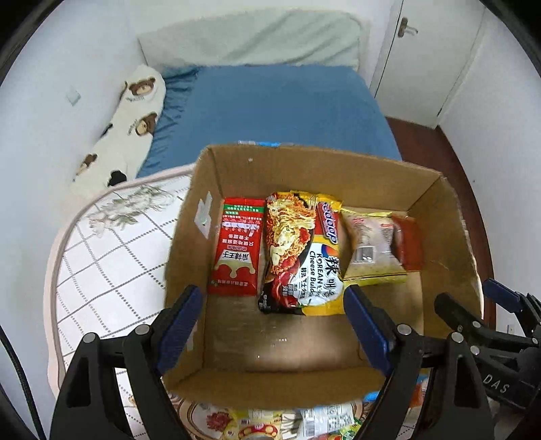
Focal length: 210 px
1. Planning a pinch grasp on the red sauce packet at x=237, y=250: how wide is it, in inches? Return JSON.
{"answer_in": 2.3}
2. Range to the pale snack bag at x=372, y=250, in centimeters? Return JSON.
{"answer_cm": 23.1}
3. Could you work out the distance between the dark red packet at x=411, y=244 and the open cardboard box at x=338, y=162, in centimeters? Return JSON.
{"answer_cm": 17.0}
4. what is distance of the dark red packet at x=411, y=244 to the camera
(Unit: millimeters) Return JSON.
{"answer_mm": 265}
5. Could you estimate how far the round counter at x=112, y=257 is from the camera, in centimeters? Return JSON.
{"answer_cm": 24.0}
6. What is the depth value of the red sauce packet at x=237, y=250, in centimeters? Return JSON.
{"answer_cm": 26.2}
